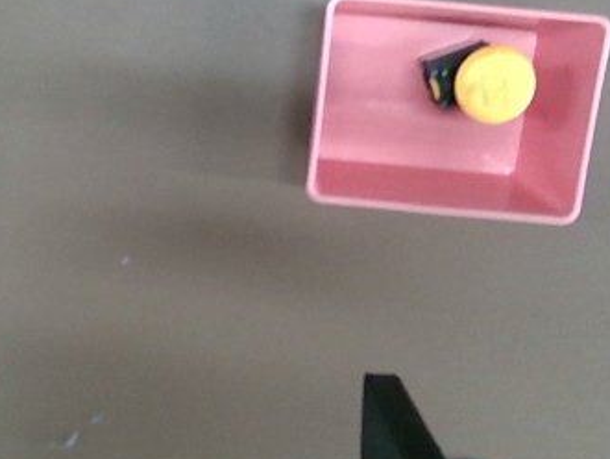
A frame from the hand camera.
Estimate the yellow button's real width, not how big it looks in the image. Report lengths in inches.
Answer:
Roughly 1.5in
